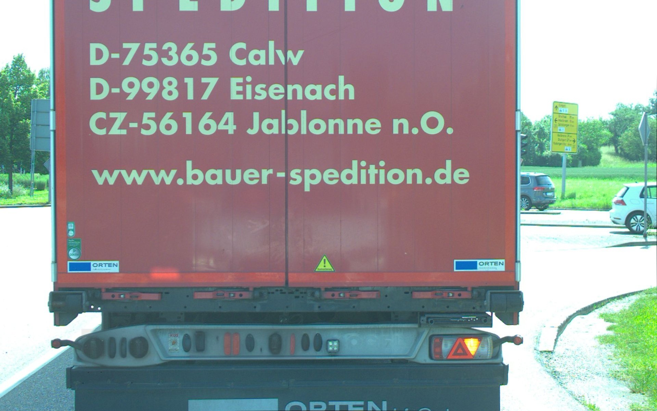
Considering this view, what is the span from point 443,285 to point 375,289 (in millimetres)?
367

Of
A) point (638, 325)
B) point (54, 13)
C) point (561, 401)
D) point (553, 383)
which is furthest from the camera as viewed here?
point (638, 325)

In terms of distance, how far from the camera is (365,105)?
6415 millimetres

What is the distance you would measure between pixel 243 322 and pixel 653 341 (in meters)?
4.84

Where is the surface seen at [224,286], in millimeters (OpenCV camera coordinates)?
(-545, 453, 6292)

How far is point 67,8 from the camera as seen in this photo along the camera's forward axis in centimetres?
623

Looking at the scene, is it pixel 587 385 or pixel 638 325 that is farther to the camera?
pixel 638 325

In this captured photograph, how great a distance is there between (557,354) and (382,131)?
4.62 m

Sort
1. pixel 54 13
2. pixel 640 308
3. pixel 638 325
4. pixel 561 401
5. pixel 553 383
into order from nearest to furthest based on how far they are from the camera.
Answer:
pixel 54 13, pixel 561 401, pixel 553 383, pixel 638 325, pixel 640 308

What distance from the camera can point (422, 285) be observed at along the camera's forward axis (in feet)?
20.8

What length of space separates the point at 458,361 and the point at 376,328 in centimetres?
207

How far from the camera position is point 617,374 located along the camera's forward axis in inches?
387

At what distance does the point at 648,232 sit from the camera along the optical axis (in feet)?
110

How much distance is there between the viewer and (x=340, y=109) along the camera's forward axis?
6.45 m

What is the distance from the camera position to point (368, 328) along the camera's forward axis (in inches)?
335

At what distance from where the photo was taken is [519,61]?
6.28 metres

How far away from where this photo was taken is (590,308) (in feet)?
45.2

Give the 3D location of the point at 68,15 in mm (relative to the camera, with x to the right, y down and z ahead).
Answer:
(-1377, -984, 6276)

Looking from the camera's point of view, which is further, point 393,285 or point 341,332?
point 341,332

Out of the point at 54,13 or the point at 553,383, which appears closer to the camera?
the point at 54,13

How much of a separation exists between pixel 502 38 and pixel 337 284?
1575 mm

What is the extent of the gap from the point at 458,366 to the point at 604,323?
6.81 metres

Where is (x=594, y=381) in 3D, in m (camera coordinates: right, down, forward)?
(2.16, 1.44, 9.45)
